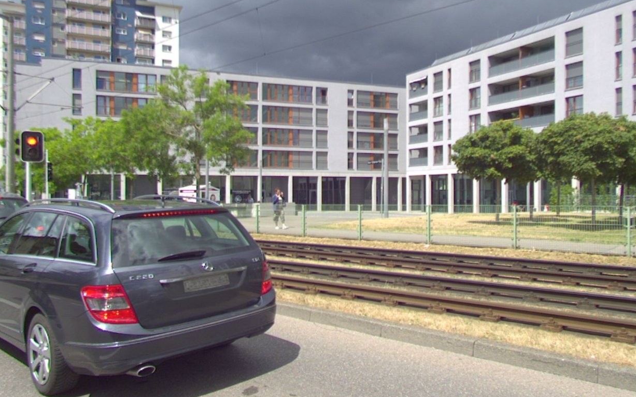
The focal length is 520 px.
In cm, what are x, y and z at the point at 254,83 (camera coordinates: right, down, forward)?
(-797, -1417, 6482)

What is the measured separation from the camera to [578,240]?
1411cm

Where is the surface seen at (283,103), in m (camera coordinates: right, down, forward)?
(-4.42, -11.84, 66.19)

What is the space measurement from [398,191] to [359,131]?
32.6 feet

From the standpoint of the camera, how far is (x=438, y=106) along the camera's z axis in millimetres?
59733

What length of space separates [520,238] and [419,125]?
50.3m

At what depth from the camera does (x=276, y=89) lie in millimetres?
66192

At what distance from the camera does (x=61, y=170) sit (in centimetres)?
3986

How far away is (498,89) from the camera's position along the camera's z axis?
5329 cm

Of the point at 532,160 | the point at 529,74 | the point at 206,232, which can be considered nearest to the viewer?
the point at 206,232

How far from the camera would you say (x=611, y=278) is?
8.53m

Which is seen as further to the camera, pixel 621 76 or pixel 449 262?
pixel 621 76

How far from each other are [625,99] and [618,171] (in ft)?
84.7

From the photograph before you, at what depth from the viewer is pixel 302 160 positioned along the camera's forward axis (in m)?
67.4

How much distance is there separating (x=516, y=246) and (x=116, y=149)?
91.0 ft

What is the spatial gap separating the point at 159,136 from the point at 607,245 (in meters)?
23.7

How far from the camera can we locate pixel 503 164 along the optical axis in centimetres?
2018

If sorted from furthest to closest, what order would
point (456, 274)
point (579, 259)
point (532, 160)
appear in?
point (532, 160)
point (579, 259)
point (456, 274)

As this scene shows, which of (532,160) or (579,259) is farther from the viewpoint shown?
(532,160)

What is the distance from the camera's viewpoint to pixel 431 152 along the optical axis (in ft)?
198

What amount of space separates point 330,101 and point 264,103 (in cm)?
916

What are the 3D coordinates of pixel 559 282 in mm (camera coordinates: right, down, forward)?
(4182, 1412, 8943)

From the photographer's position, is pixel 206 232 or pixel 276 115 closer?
pixel 206 232
